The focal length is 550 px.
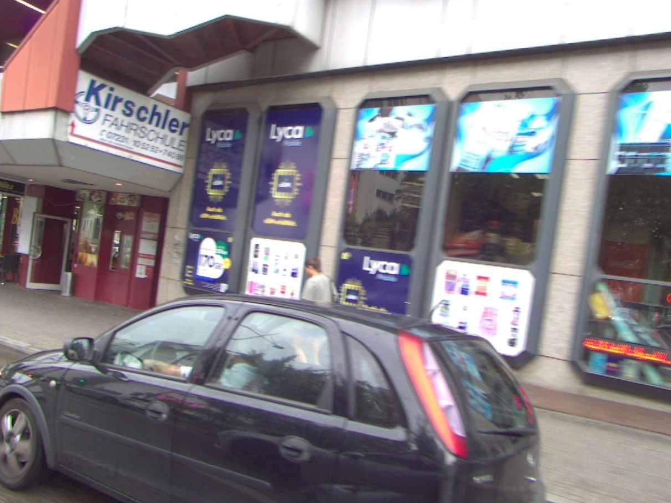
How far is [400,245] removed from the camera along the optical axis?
8.81 m

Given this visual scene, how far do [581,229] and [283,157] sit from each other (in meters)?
5.46

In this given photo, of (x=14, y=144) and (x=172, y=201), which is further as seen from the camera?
(x=172, y=201)

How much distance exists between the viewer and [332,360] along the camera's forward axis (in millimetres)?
3366

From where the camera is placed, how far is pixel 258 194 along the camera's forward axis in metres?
10.6

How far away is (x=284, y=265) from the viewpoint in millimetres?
10147

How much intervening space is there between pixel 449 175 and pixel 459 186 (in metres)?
0.43

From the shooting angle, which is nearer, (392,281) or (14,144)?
(392,281)

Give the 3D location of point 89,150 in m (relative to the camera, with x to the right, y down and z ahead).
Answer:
(-4.57, -1.78, 10.49)

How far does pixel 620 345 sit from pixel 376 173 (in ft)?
16.2

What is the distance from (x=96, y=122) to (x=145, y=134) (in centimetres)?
104

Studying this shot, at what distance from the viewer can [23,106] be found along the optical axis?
414 inches

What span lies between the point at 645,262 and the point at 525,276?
160 centimetres

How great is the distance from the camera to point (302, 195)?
32.9 feet

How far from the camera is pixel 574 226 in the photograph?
23.9 feet

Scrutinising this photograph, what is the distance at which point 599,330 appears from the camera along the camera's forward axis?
7587 mm

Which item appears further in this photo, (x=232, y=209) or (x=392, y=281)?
(x=232, y=209)

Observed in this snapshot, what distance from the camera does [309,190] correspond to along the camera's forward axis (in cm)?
992

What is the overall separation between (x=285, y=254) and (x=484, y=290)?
3862 millimetres

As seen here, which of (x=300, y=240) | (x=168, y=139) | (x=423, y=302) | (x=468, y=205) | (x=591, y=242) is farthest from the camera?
(x=168, y=139)

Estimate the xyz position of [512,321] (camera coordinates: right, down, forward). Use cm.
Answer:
(248, 94, 752)

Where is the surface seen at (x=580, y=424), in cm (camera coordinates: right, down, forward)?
(307, 208, 662)

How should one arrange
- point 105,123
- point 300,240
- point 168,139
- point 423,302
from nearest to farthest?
point 423,302 < point 300,240 < point 105,123 < point 168,139
